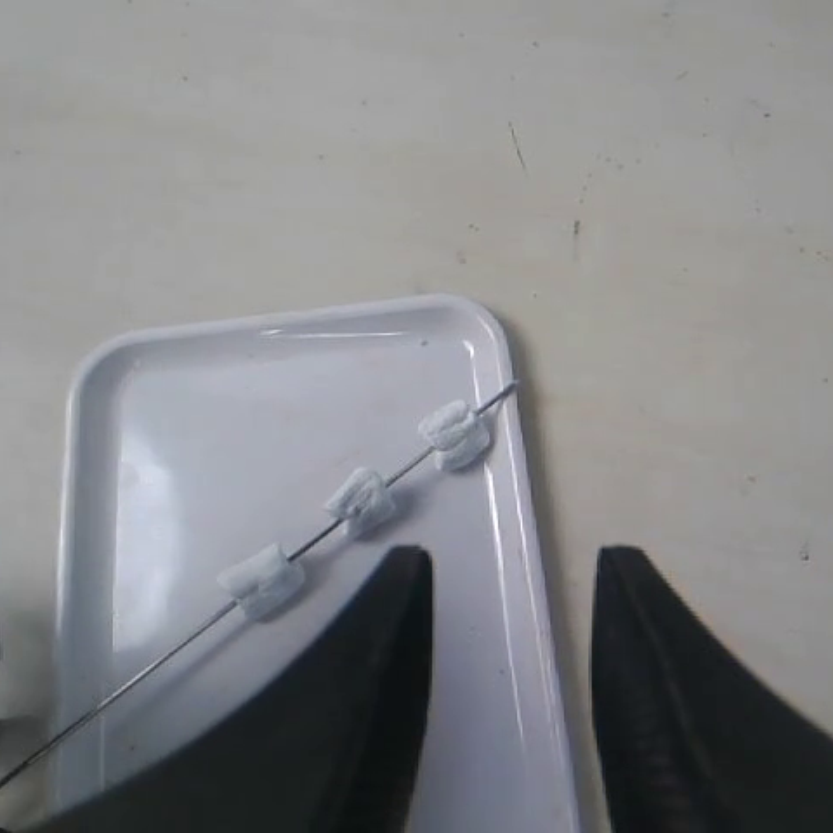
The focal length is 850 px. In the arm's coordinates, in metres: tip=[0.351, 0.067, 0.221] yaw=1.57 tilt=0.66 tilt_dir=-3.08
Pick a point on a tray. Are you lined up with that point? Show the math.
Tray: at (216, 432)
Where the gripper would land if it went straight down: (528, 634)
Offset right in the picture ≈ -0.141 m
Offset up in the picture ≈ 0.085 m
Picture right, in the arm's axes = (cos(yaw), sin(yaw)) = (cos(1.57), sin(1.57)) = (0.001, 1.000)
Picture up, in the arm's axes = (-sin(yaw), cos(yaw)) = (-1.000, 0.001)
Move = offset right * picture right + offset up * picture up = -0.141 * (0.001, 1.000) + 0.085 * (-1.000, 0.001) = (-0.085, -0.141) m
Target = tip + move = (0.351, 0.067) + (-0.085, -0.141) = (0.266, -0.074) m
Distance to move = sqrt((-0.085)^2 + (-0.141)^2) = 0.165 m
Lined up (within 0.02 m)? 0.165 >= 0.02, so no
